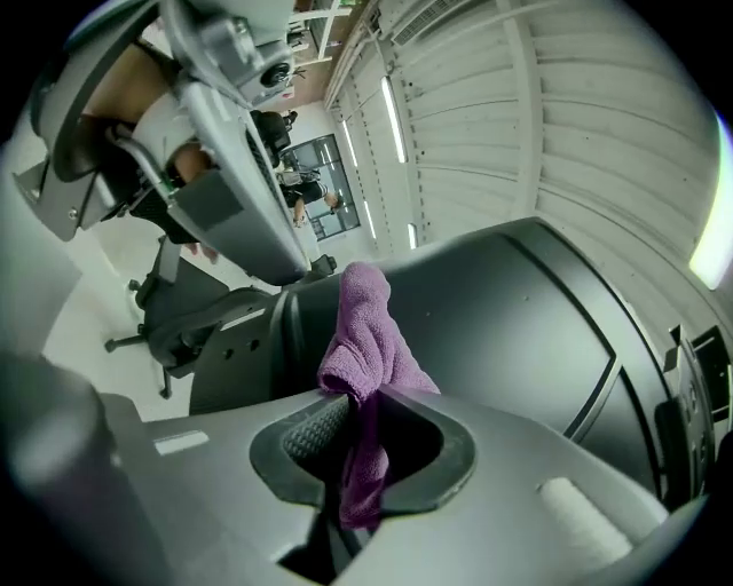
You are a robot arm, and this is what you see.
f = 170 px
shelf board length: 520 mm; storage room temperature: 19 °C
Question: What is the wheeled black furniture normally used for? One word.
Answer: Sitting

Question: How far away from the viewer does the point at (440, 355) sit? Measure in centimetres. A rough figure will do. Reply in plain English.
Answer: It's about 13 cm away.

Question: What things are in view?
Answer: Purple cloth, gripper, office chair, ceiling lights, people, window

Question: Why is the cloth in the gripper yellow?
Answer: The cloth in the gripper is purple, not yellow.

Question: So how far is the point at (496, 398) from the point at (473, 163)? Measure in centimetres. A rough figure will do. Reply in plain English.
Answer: Close to 221 cm.

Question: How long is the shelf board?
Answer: 520 mm

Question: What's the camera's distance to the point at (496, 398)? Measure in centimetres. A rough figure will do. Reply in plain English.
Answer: Around 11 cm.

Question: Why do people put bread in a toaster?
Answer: They do it to make the bread warm, brown and crisp.

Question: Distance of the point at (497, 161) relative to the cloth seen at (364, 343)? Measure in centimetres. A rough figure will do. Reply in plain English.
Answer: About 204 cm, straight-line.

